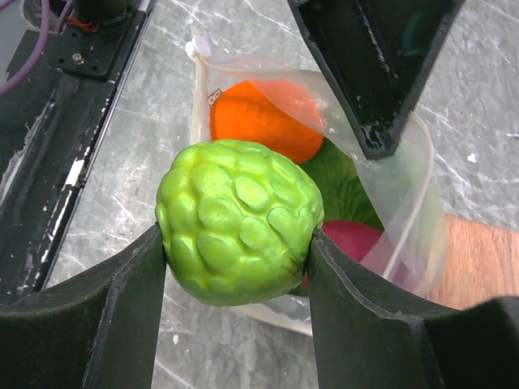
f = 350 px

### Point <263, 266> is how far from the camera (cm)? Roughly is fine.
around 12 centimeters

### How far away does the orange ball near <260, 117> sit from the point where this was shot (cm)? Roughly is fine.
around 23 centimeters

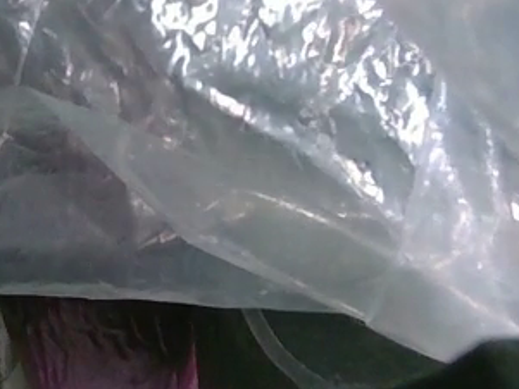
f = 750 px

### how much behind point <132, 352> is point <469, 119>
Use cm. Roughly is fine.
around 3 centimeters

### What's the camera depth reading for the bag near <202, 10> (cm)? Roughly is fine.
around 13 centimeters

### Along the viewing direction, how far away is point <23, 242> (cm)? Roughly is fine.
around 12 centimeters

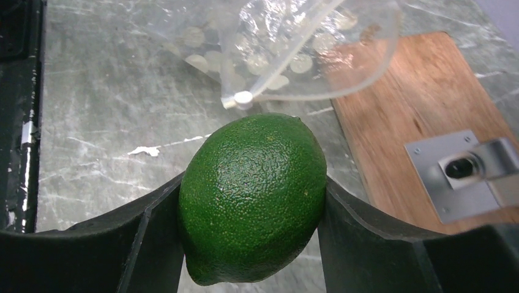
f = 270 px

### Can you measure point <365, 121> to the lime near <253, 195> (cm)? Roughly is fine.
around 28 centimeters

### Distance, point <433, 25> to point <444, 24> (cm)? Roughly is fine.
around 2 centimeters

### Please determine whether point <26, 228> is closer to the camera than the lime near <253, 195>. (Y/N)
N

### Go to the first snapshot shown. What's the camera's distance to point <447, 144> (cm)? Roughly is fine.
around 44 centimeters

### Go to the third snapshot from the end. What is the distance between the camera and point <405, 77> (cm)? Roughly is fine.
around 15 centimeters

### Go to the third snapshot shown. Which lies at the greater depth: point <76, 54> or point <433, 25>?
point <433, 25>

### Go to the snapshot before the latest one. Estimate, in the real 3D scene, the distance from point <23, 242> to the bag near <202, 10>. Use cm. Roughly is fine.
around 5 centimeters

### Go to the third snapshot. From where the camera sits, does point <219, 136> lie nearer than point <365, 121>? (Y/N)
Y

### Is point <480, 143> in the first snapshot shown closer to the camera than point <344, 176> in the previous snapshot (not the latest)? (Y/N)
N

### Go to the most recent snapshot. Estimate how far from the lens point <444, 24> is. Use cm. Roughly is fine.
around 44 centimeters

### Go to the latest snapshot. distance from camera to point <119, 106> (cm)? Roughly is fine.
around 34 centimeters

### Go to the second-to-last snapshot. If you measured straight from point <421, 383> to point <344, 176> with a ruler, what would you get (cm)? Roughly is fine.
around 11 centimeters

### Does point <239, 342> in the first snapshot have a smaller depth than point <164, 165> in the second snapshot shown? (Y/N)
N

